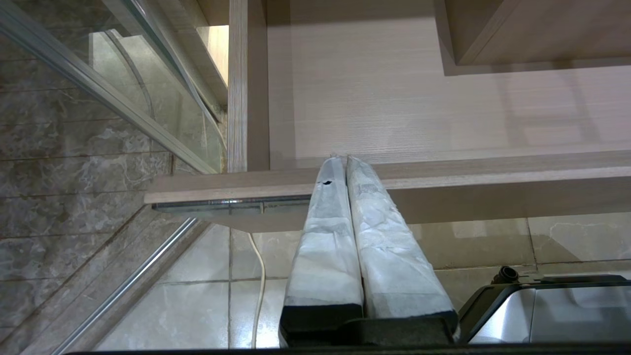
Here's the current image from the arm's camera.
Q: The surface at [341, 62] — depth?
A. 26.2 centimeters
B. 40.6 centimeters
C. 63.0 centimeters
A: B. 40.6 centimeters
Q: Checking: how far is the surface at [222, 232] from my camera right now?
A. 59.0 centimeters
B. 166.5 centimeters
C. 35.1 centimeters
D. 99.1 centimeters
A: A. 59.0 centimeters
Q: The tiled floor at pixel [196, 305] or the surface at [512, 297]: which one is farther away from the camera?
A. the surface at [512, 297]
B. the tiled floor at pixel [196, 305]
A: B. the tiled floor at pixel [196, 305]
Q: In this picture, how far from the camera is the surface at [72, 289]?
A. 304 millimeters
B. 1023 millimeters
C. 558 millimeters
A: C. 558 millimeters
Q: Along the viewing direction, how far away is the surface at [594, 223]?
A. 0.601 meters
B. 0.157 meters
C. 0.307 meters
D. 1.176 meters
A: A. 0.601 meters
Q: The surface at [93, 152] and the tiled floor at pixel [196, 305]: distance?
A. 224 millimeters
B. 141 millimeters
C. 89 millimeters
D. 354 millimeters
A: D. 354 millimeters
